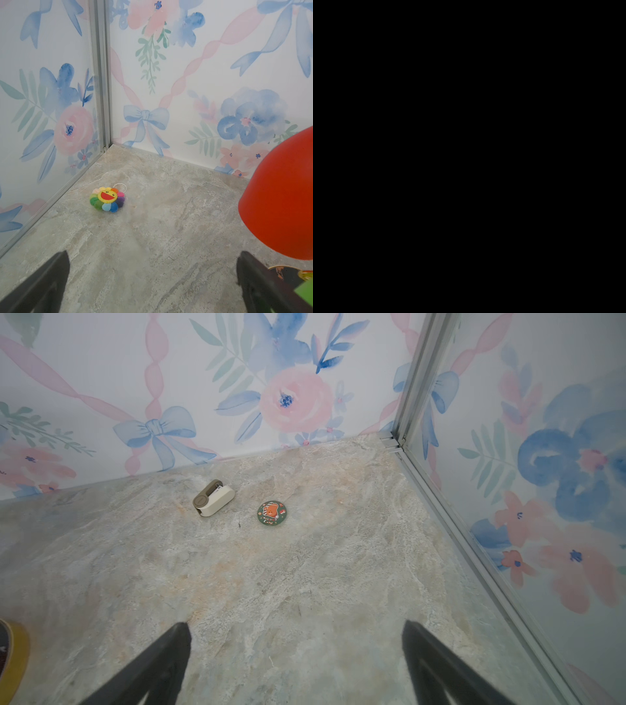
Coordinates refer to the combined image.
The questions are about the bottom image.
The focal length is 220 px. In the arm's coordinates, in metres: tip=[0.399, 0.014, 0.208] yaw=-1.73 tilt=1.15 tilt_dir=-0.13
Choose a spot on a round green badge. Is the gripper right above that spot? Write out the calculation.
Round green badge: at (271, 512)
Spot straight below the gripper: (305, 673)
Offset right in the image ≈ -0.051 m
Offset up in the image ≈ 0.205 m
Image right, in the arm's axes = (cos(yaw), sin(yaw)) = (cos(-1.73), sin(-1.73)) = (-0.159, -0.987)
Image up, in the arm's axes = (-sin(yaw), cos(yaw)) = (0.987, -0.159)
Move = offset right * image right + offset up * image up = -0.051 * (-0.159, -0.987) + 0.205 * (0.987, -0.159) = (0.210, 0.018) m
Target = tip + move = (0.399, 0.014) + (0.210, 0.018) = (0.609, 0.032) m
Length of the move = sqrt(0.210^2 + 0.018^2) = 0.211 m
Lined up (within 0.02 m)? 0.211 >= 0.02, so no
